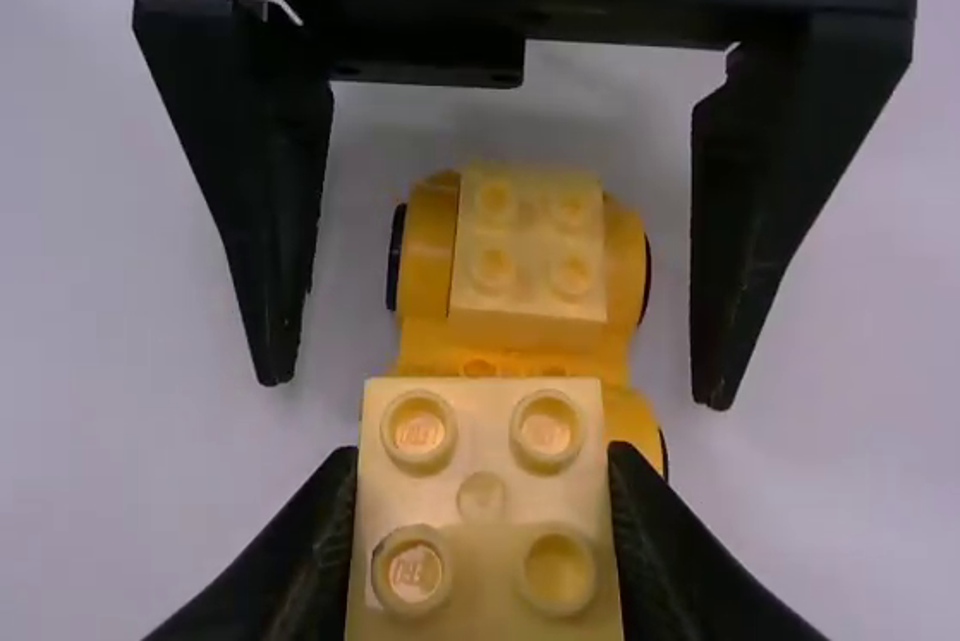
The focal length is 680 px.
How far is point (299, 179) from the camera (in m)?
0.147
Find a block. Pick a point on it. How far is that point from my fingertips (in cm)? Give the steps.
Where the fingertips would meet: at (487, 483), depth ≈ 9.5 cm
Block: at (483, 504), depth ≈ 8.4 cm
Ahead = object depth − fingertip depth = 8.4 − 9.5 = -1.1 cm
Right of the fingertips ≈ -0.1 cm
Down from the fingertips ≈ -0.1 cm
Total distance = √(ahead² + right² + down²) = √((-1.1)² + (-0.1)² + (-0.1)²) = 1.1 cm
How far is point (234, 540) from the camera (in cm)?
14.2
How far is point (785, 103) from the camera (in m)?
0.117
